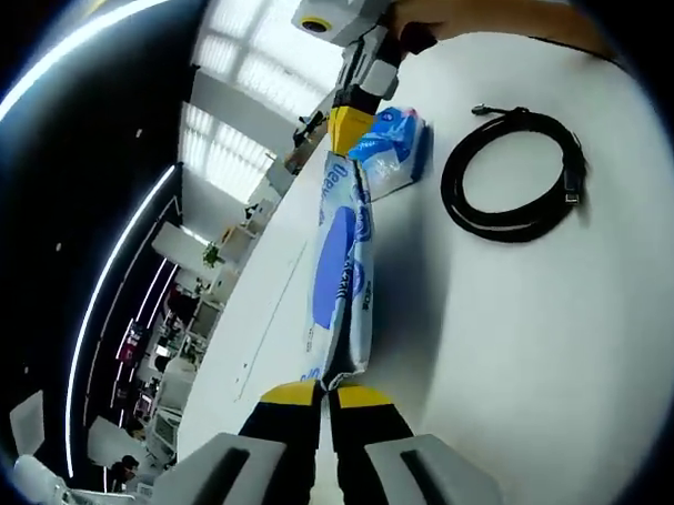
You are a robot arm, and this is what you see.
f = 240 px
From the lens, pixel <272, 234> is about 78.7 cm away.
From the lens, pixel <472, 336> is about 11.2 cm away.
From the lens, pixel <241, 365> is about 36.9 cm away.
